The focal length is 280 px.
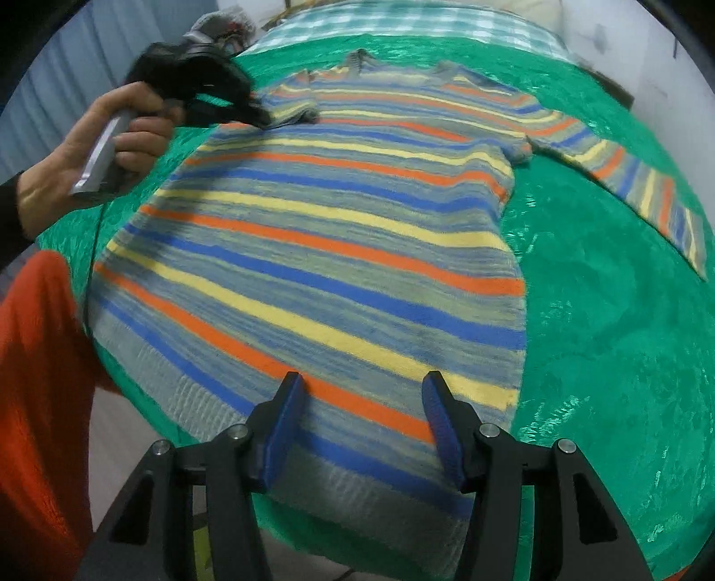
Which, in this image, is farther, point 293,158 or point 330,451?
point 293,158

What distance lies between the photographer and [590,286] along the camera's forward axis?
0.419 ft

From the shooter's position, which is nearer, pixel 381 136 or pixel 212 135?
pixel 381 136

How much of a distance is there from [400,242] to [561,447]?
133 mm

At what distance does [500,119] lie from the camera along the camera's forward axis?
22.3cm

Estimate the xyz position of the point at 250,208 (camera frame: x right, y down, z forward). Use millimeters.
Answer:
(-87, -75, 192)

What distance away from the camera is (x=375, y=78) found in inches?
12.10

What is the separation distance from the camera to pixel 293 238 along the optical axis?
172 millimetres

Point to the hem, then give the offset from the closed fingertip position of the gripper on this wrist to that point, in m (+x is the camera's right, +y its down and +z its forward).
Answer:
(349, 491), offset (-0.007, 0.046, -0.027)

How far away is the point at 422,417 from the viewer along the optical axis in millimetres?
113

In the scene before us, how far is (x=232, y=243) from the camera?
0.178 meters

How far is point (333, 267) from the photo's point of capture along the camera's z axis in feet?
0.515

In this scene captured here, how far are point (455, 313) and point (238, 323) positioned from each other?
11.9 cm

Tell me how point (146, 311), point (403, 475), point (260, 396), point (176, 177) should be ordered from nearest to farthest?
point (403, 475) → point (260, 396) → point (146, 311) → point (176, 177)

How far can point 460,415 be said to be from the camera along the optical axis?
0.087 m

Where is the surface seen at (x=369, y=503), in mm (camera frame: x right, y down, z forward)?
(3, 87, 99)

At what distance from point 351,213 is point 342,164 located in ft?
0.203

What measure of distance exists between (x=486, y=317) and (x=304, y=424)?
0.336 ft
